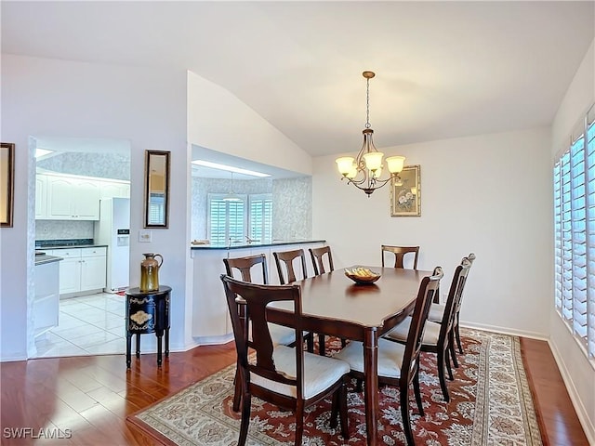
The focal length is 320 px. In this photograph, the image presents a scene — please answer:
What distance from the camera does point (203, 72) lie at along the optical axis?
328cm

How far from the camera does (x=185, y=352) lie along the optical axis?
325 centimetres

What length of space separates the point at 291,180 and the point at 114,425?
4185 millimetres

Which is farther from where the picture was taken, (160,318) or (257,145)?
(257,145)

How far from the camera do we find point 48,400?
7.55 ft

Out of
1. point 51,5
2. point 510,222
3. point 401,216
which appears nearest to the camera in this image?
point 51,5

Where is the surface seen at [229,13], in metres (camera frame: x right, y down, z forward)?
(-0.51, -1.57, 2.44)

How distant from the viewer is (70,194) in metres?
5.69

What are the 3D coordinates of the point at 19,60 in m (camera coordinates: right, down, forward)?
(-2.56, -1.49, 2.99)

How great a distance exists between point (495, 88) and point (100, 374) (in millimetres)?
4274

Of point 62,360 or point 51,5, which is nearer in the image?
point 51,5

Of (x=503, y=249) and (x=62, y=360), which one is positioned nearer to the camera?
(x=62, y=360)

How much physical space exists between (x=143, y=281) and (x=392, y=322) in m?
2.24

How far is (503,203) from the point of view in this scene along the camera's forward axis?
3787 millimetres

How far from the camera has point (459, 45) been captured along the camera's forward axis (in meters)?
2.43

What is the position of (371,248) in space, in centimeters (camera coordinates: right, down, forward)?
(107, 37, 470)

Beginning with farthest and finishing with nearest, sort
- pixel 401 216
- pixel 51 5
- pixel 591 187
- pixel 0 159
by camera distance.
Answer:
pixel 401 216, pixel 0 159, pixel 51 5, pixel 591 187

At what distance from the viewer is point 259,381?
1.75 metres

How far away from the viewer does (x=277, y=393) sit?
1.69m

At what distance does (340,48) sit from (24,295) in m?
3.61

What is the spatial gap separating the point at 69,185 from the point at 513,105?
6630 mm

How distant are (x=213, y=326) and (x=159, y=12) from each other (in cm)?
287

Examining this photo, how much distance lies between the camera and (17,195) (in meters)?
3.01
